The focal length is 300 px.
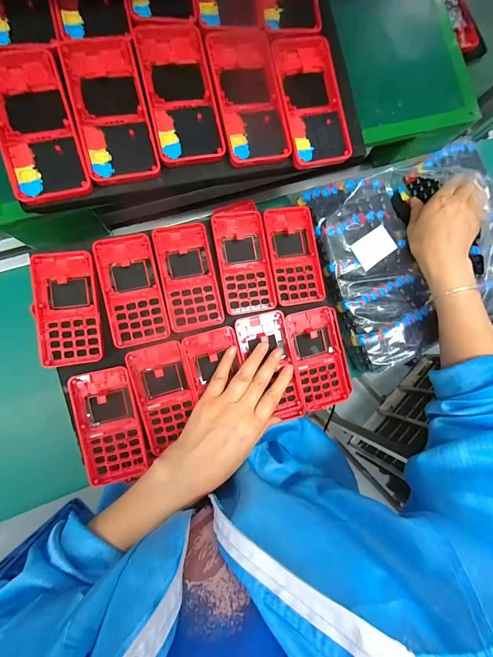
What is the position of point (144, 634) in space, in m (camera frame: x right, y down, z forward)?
(-0.058, 0.173, 0.167)

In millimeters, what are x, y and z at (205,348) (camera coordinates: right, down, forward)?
(-49, 24, 352)

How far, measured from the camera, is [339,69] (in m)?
0.32

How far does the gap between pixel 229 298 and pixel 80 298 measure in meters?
0.17

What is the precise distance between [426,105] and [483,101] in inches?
5.50

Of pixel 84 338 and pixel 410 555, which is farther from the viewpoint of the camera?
pixel 84 338

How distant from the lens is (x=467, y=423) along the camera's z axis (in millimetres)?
348

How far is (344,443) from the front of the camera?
42.56 inches

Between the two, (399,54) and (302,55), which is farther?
(399,54)

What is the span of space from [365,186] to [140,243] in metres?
0.33

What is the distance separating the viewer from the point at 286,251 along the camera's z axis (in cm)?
38.5

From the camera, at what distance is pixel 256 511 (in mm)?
263

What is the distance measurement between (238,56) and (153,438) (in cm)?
41.2

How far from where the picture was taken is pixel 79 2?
0.27 meters

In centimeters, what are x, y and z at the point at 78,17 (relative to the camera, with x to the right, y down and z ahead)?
(-15.4, -28.4, 27.0)

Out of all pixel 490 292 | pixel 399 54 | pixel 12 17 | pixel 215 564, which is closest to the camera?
pixel 215 564

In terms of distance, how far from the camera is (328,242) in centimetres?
41.1

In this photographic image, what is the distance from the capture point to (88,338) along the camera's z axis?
33.2 centimetres

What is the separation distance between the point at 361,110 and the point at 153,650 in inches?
21.03

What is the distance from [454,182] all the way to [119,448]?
0.57 metres

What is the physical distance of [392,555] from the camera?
0.24 metres

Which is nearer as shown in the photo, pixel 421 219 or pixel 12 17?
pixel 12 17

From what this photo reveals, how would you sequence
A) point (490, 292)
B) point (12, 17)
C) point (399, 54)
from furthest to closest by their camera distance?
point (490, 292) > point (399, 54) > point (12, 17)
